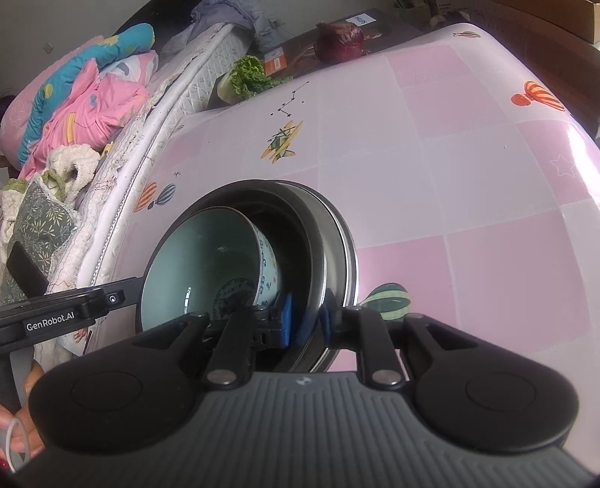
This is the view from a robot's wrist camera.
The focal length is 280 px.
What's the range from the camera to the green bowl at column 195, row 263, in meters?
0.198 meters
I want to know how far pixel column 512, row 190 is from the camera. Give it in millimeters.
177 millimeters
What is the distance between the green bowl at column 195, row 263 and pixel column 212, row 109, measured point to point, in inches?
21.6 inches
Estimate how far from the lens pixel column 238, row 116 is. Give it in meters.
0.422 meters
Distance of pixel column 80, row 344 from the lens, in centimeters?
32.9 centimeters
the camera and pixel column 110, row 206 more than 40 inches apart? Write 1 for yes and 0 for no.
0
